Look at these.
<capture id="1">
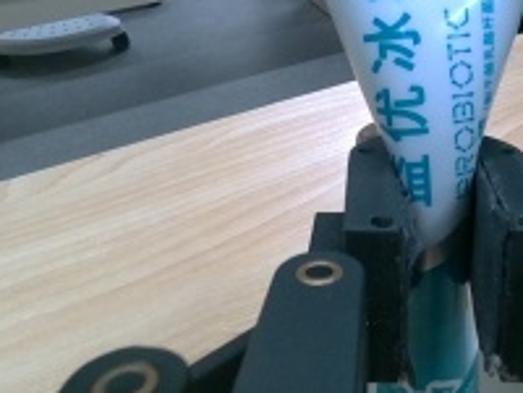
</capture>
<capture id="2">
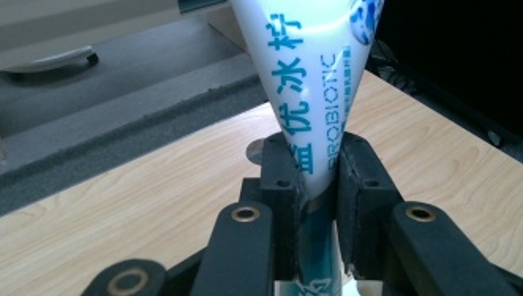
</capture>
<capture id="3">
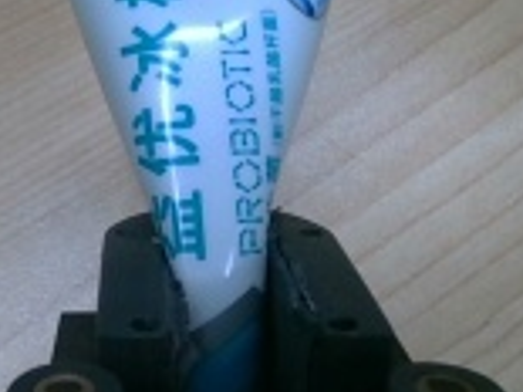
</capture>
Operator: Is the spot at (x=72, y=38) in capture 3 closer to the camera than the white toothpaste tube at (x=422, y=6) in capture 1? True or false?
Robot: False.
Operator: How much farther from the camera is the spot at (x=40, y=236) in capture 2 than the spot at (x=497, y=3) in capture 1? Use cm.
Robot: 29.7 cm.
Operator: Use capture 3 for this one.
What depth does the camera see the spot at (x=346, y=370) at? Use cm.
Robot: 7.9 cm.
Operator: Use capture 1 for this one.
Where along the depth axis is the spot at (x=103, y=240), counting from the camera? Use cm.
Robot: 34.5 cm.
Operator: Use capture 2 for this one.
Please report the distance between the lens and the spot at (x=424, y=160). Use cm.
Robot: 42.2 cm.
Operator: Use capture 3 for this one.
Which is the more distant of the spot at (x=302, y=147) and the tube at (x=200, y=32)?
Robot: The spot at (x=302, y=147).
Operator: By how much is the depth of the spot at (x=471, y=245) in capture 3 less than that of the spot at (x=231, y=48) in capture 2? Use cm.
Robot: 166.1 cm.
